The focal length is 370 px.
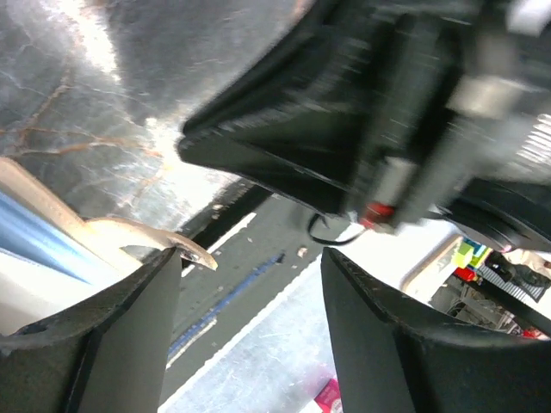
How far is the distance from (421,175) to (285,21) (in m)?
0.13

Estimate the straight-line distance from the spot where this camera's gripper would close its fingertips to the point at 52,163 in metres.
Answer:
0.10

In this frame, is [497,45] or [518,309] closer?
[497,45]

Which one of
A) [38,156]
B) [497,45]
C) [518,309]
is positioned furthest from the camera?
[518,309]

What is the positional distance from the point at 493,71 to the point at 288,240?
246mm

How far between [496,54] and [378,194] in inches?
2.44

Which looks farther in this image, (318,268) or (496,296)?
(496,296)

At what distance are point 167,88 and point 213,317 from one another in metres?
0.19

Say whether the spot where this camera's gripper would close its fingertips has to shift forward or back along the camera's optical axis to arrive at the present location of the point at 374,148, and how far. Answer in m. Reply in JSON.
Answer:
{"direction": "back", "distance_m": 0.036}

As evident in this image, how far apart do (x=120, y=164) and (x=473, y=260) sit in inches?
28.91

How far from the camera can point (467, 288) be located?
4.19m

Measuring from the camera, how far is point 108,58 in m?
0.15

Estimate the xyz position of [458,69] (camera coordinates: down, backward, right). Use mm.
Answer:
(-31, -85, 41)

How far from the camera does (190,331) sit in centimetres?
28.9

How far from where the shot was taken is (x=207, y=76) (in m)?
0.19

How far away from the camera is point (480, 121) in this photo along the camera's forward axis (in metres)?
0.09

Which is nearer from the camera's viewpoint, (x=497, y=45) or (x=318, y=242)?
(x=497, y=45)

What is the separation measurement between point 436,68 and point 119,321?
89 mm

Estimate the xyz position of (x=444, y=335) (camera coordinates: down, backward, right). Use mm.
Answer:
(22, -64, 28)

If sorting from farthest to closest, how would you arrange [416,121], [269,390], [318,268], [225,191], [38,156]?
[269,390], [318,268], [225,191], [38,156], [416,121]

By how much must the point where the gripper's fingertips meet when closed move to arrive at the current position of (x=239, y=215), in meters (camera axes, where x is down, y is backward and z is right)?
(-0.013, -0.114, -0.015)

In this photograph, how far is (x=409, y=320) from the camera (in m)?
0.08

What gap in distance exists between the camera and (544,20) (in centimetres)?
9.6

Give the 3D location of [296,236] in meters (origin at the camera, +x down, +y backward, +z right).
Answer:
(0.025, -0.317, 0.017)

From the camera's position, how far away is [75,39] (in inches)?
5.55

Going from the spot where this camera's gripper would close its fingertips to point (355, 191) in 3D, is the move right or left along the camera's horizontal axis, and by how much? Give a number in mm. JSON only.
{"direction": "right", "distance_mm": 39}

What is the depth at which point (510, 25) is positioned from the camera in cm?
7.6
